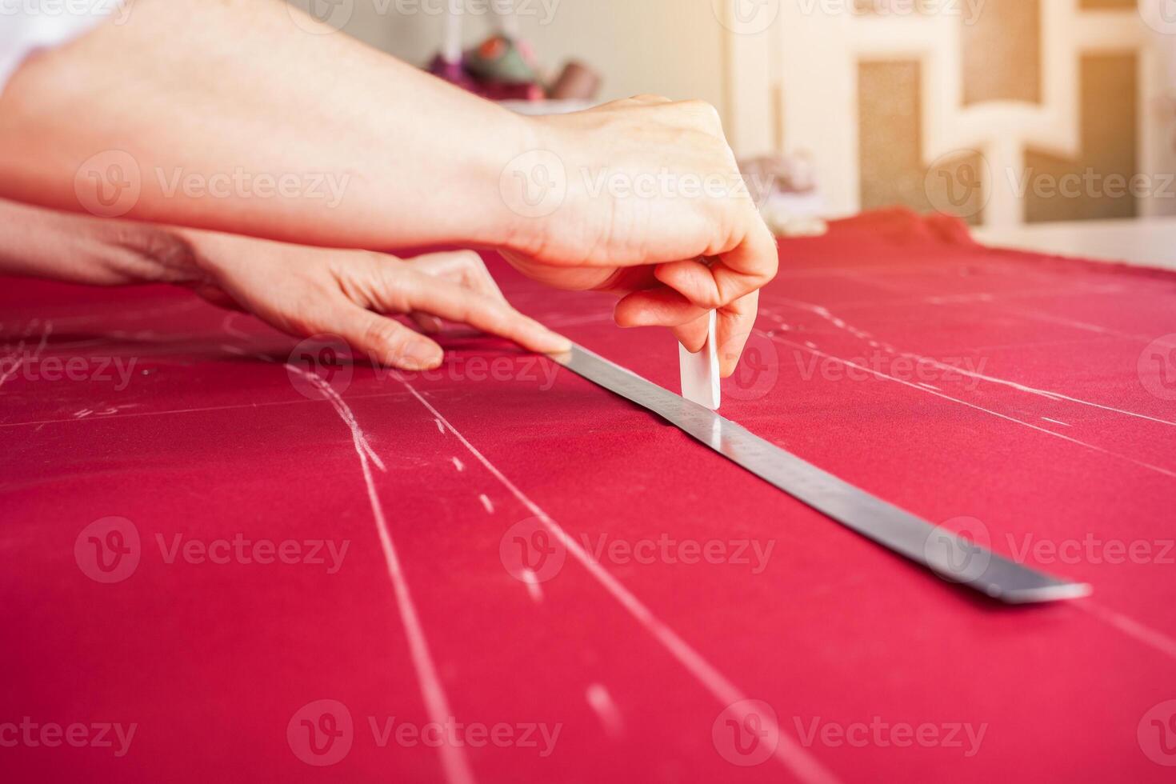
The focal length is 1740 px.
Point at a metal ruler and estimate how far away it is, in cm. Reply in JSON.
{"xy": [834, 490], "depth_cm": 82.5}
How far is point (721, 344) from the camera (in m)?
0.995
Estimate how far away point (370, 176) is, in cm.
79.2
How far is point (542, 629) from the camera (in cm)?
72.3
